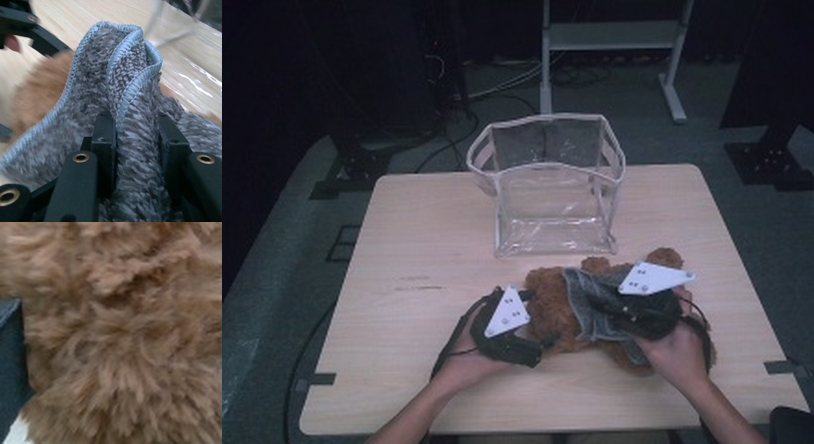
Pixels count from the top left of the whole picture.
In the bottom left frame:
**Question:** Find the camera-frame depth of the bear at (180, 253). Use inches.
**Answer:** 3 in

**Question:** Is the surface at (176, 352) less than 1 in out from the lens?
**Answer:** No

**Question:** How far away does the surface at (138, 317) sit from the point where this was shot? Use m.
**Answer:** 0.09 m

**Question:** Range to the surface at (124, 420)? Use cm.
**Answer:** 9 cm

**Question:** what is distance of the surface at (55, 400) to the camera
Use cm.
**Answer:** 10 cm

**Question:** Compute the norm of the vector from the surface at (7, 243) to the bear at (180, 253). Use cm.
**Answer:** 4 cm

